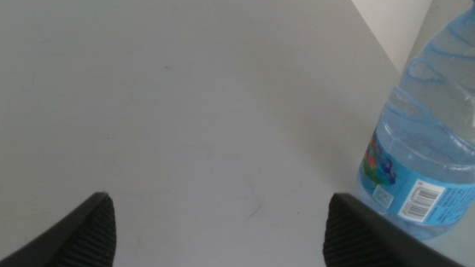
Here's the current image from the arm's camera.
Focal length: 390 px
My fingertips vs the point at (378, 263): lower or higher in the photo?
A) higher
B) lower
A)
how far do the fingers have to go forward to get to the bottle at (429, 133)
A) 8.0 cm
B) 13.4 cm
A)
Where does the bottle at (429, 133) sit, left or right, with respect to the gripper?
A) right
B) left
A)
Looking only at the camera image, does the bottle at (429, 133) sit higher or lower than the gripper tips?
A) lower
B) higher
B)
